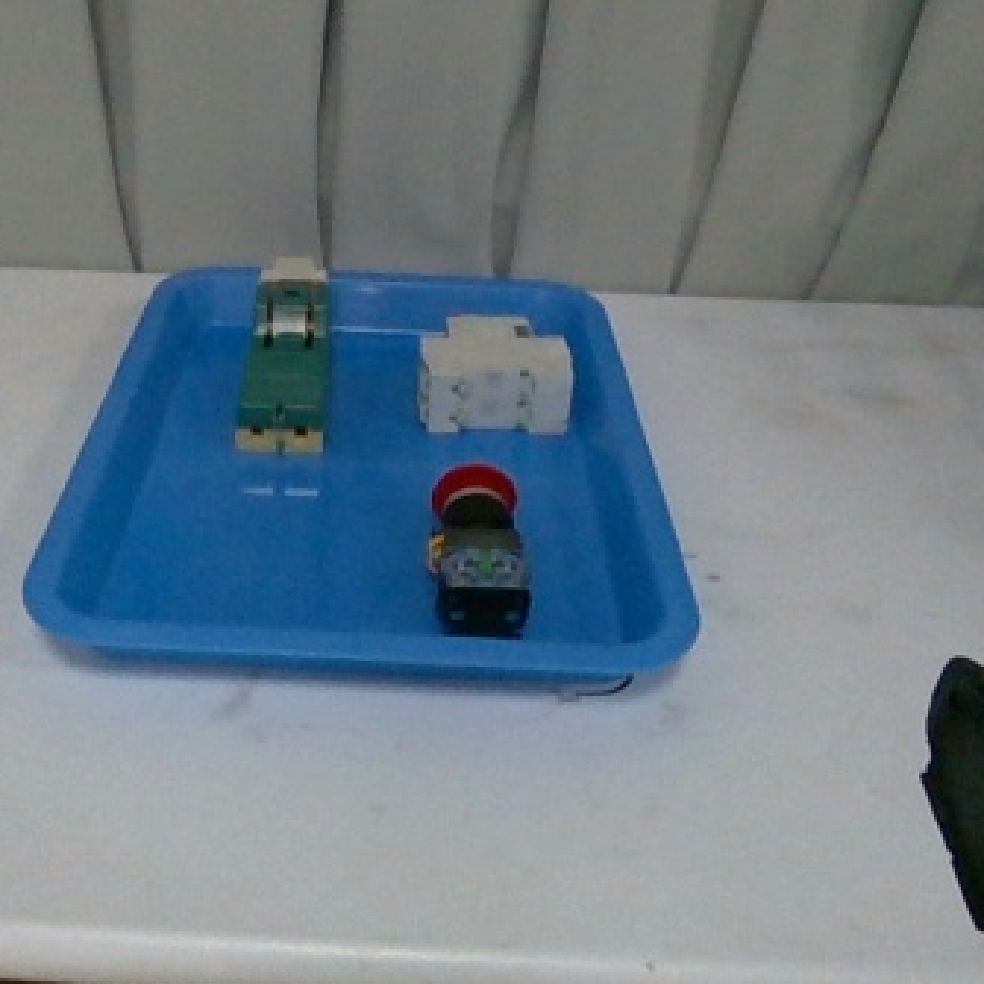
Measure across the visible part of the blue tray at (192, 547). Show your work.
Actual size ≈ 26.1 cm
Opposite edges: (82, 455), (660, 489)
Apparent size = √((660 − 82)² + (489 − 455)²) = 579 px
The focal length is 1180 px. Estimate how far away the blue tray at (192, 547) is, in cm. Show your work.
Depth = focal length × actual size / apparent size = 1180 × 26.1 / 579 = 53.2 cm
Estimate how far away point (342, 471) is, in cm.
57.8
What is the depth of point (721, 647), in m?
0.482
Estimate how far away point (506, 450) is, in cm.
59.4
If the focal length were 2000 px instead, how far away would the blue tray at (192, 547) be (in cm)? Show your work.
Depth = focal length × actual size / apparent size = 2000 × 26.1 / 579 = 90.2 cm
